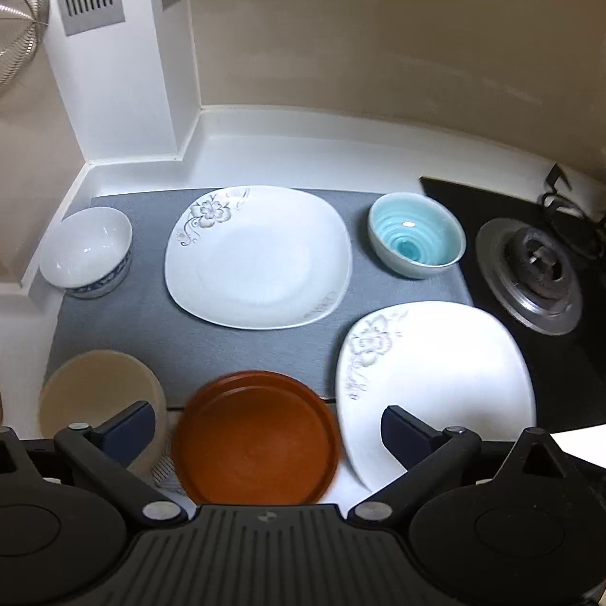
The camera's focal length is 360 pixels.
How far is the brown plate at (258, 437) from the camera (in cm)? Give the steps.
True size: about 15.2 cm
Opposite edges: (171, 437), (341, 437)
Apparent size = 341 - 171 = 170 px
Depth = focal length * true size / apparent size = 360 * 15.2 / 170 = 32.2 cm
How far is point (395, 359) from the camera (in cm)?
35.0
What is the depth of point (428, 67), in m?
0.407
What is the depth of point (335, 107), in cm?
49.9
